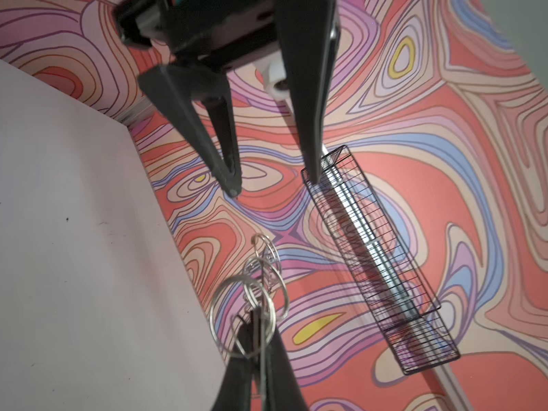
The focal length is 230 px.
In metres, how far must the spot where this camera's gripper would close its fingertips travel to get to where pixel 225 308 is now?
0.59

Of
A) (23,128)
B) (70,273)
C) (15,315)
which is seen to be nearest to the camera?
(15,315)

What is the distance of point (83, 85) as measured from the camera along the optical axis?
53.8 centimetres

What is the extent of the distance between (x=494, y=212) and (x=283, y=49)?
70.6cm

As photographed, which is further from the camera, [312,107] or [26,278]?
[26,278]

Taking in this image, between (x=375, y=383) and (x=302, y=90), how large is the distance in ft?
2.25

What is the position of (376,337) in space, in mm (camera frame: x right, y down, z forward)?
(246, 299, 583)

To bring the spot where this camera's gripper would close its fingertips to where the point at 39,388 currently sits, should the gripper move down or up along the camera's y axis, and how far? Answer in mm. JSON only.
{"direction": "down", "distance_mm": 140}

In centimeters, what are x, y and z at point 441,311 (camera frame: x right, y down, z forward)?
(38.6, 22.8, 56.9)

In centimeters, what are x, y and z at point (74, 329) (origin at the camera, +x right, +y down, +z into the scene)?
(-27.2, 15.8, 29.1)

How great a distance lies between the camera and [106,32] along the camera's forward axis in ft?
1.56

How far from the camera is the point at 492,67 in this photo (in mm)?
617

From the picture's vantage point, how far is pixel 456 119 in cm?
61.2

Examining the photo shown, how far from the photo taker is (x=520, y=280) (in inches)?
22.16

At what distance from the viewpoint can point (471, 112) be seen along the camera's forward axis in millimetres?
611

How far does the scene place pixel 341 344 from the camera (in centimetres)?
59.0

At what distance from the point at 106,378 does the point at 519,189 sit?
88.3 centimetres

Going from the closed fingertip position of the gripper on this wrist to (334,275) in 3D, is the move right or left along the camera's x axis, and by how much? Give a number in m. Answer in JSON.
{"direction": "right", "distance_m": 0.160}

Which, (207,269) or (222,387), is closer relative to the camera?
(222,387)

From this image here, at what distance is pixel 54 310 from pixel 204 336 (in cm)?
34.2

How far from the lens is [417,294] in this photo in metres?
0.57

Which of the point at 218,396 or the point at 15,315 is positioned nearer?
the point at 218,396

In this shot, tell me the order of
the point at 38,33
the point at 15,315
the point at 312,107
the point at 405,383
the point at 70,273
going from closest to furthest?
the point at 312,107, the point at 15,315, the point at 70,273, the point at 38,33, the point at 405,383

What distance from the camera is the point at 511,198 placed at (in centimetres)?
58.2

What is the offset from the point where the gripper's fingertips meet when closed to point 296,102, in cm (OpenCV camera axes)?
(1.7, -9.4, 1.0)

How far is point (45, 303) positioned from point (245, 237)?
422mm

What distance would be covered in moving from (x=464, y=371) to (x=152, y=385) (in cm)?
65.3
